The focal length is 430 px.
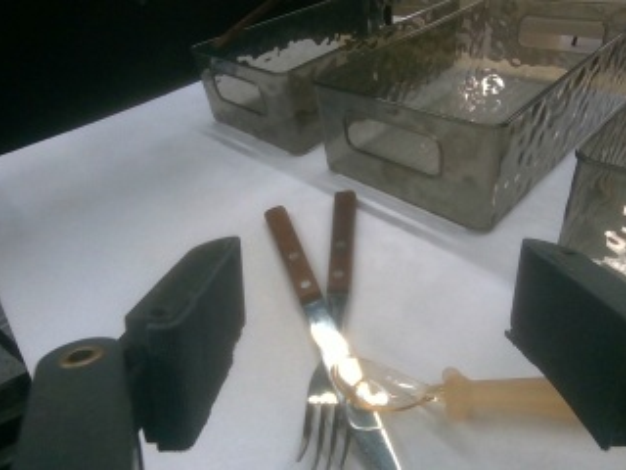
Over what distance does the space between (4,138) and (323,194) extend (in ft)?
2.37

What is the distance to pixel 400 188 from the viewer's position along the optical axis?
30.4 cm

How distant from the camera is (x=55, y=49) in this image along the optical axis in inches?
29.66

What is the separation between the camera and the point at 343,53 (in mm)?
371

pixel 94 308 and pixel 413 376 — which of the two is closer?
pixel 413 376

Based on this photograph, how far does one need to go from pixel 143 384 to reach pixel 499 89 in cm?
45.8

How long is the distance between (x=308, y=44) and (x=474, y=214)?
14.14 inches

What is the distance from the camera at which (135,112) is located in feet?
1.76

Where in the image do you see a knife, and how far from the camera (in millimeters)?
(312, 294), 241 millimeters

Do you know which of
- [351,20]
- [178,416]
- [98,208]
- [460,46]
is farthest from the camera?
[351,20]

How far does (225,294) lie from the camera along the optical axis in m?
0.09

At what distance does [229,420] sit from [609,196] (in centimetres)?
20.5

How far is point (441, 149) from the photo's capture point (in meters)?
0.25

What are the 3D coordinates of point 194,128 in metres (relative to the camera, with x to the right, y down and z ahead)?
(-0.128, -0.116, 0.472)

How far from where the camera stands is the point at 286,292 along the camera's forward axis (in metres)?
0.26

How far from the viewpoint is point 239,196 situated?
0.35m

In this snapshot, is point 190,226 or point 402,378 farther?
point 190,226

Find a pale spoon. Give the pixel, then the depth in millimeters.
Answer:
[454,390], 178 millimeters

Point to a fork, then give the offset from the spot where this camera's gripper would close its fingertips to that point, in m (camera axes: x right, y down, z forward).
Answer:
[341, 261], offset (0.002, 0.010, 0.148)

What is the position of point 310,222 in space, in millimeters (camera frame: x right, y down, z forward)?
(-2, -9, 311)
